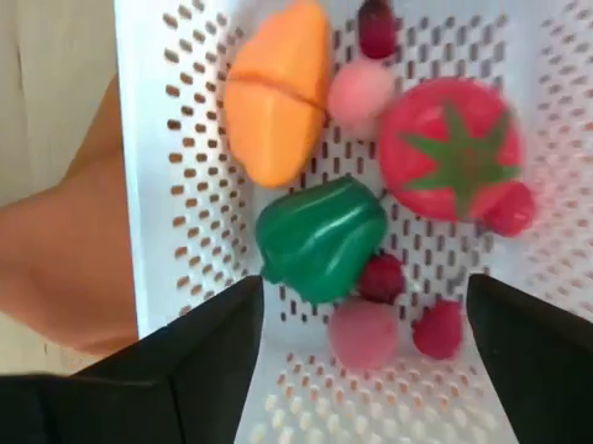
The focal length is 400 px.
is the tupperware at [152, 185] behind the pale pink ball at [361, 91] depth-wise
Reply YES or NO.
NO

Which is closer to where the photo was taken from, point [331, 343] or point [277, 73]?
point [277, 73]

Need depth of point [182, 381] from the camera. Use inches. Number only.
2.4

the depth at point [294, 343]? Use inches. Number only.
8.1

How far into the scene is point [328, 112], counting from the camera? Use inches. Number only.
7.1

